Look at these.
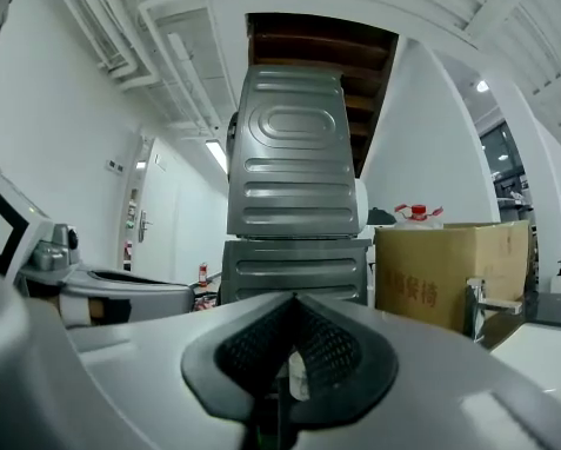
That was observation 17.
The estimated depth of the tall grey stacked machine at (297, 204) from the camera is 0.60 m.
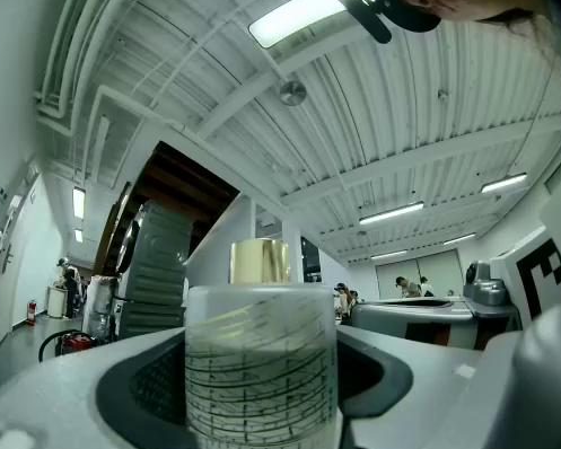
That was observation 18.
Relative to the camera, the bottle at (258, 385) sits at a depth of 0.06 m.
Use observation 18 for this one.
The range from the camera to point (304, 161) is 2.18 m.
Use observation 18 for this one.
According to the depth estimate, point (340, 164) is 2.23 m from the camera.
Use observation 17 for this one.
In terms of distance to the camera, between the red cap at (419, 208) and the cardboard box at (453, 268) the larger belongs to the red cap.
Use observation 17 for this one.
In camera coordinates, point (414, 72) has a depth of 0.88 m.
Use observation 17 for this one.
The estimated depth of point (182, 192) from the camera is 2.63 m.
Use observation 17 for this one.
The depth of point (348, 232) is 0.59 m.
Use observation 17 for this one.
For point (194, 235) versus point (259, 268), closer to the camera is point (259, 268).
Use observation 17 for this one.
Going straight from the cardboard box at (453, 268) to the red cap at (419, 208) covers 0.32 m.
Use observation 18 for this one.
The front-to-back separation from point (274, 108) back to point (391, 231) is 2.69 m.
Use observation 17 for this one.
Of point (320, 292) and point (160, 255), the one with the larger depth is point (160, 255).
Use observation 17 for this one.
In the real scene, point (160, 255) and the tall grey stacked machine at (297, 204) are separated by 2.25 m, point to point.
